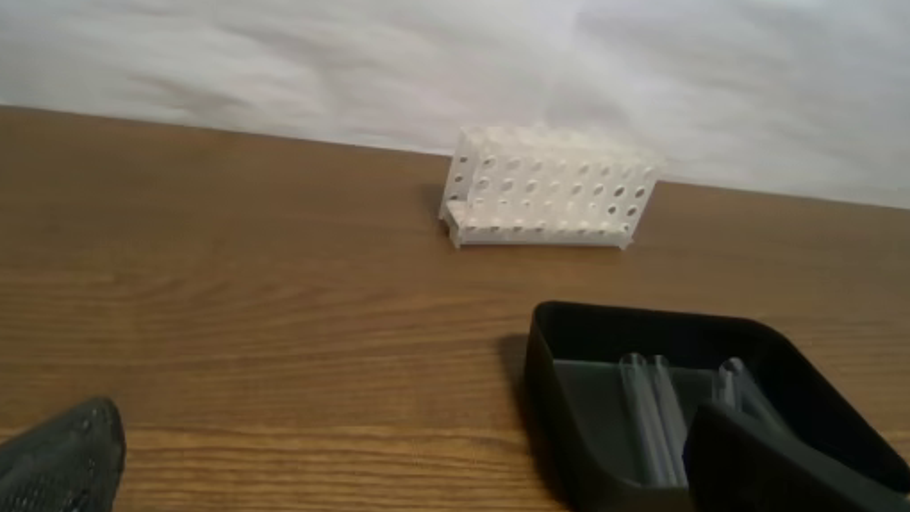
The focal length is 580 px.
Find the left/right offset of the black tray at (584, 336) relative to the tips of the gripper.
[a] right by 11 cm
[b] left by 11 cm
[a]
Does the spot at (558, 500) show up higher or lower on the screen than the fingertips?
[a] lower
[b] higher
[a]
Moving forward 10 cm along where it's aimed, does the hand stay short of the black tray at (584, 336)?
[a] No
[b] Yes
[b]
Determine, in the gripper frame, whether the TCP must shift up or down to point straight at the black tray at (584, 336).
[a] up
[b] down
[b]
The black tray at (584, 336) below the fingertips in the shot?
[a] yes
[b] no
[b]
